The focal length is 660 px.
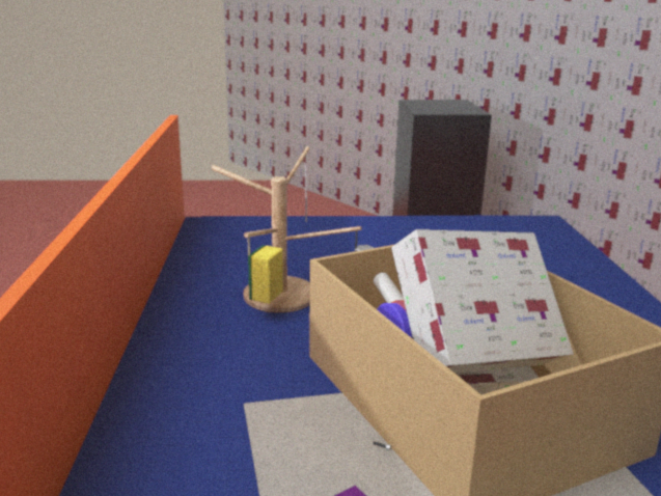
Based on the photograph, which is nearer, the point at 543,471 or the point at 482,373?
the point at 543,471

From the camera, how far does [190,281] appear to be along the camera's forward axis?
52.24 inches

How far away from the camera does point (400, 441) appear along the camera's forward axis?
84.1 cm

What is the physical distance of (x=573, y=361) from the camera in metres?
0.960

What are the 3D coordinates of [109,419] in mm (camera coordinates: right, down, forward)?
(-307, 238, 902)

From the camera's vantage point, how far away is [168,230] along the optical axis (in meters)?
1.488

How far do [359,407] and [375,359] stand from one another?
102mm

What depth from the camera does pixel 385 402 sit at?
86.0cm

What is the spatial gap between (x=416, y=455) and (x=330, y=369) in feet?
0.753

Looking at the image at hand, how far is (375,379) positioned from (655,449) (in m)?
0.365

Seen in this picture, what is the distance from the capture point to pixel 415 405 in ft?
2.601

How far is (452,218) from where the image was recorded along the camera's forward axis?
67.82 inches

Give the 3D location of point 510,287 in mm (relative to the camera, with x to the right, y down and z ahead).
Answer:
(237, 53, 885)

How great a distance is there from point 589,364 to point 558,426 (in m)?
0.078

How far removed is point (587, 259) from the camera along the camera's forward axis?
58.23 inches

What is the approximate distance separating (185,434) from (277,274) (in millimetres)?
356

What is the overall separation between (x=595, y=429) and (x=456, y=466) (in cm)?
18.0

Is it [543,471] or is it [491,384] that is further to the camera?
[491,384]

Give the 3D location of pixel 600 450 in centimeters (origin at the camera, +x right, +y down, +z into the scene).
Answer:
(32.2, 24.2, 80.8)

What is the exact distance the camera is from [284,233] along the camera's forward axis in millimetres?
1215
